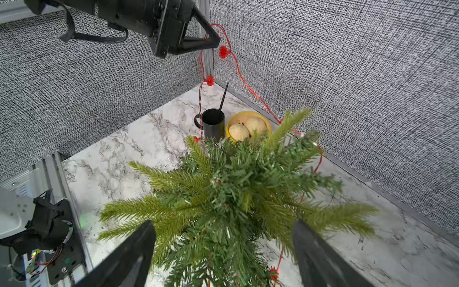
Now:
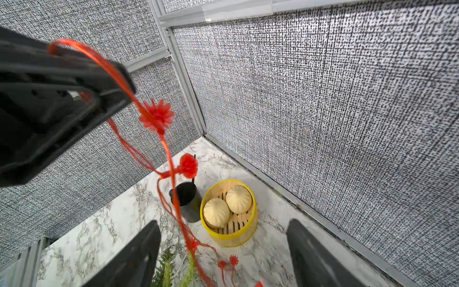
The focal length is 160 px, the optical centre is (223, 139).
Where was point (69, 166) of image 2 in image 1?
[87, 81]
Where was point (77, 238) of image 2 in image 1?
[99, 153]
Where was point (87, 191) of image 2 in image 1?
[101, 113]
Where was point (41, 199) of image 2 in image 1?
[58, 111]
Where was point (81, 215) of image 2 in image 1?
[93, 136]
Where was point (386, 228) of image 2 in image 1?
[357, 142]
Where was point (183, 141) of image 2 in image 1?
[190, 81]
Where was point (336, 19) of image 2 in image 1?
out of view
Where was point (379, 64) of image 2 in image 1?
[396, 17]
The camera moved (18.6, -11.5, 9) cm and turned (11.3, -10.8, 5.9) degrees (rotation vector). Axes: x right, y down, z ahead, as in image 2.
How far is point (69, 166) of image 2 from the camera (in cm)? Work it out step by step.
Match in image 1: (87, 81)
Lens distortion: small
With the camera's turn undone = (87, 81) rotated by (-11.3, 10.8, -5.9) degrees = (133, 130)
Parallax in x = 133 - 69 = 64 px
Pixels from centre = 133 - 223 = -90 px
Depth = (focal length * move right - pixels from centre * move ahead) / parallax = (160 * 18.6 - (-90) * 9) / 64 = (2976 - (-810)) / 64 = 3786 / 64 = 59.2 cm
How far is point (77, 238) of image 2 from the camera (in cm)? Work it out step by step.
Match in image 1: (99, 153)
Lens distortion: small, but non-square pixels can throw off triangulation
Depth: about 57.8 cm
